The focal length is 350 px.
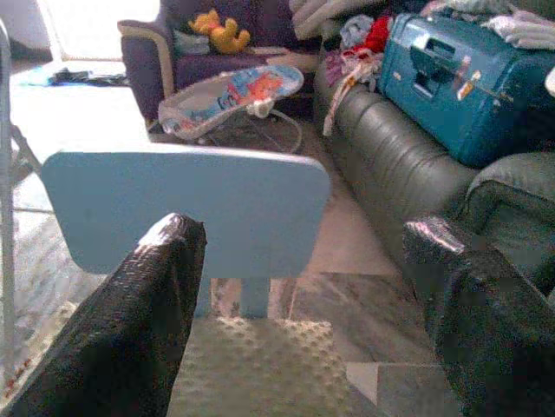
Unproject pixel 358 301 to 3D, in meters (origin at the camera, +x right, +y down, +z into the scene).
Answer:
(0.247, 0.286, 1.075)

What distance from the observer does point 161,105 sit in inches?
60.49

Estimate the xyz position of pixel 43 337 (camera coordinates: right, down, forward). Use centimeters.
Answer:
(-32.4, 18.0, 48.5)

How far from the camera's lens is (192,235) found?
88mm

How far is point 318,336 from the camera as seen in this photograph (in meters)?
0.531

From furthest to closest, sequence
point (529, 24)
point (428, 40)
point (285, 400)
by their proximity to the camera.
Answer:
1. point (428, 40)
2. point (529, 24)
3. point (285, 400)

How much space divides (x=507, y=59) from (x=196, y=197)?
731 mm

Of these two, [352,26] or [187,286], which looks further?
[352,26]

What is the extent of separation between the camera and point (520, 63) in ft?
2.377

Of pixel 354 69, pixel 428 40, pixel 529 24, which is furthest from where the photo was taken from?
pixel 354 69

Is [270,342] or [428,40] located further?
[428,40]

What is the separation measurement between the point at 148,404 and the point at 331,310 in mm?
1026

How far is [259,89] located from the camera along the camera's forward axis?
1627 mm

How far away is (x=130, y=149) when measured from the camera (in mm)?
428

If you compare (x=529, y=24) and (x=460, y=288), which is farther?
(x=529, y=24)

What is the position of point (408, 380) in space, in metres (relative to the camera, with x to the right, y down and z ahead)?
(0.336, 0.444, 0.900)

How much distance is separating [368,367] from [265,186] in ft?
2.256

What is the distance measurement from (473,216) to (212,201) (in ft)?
2.044

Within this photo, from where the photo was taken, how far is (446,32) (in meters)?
0.930

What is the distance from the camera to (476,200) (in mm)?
767

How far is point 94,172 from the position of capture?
43.2 centimetres

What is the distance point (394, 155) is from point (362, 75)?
46.1 centimetres

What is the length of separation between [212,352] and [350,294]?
2.302ft
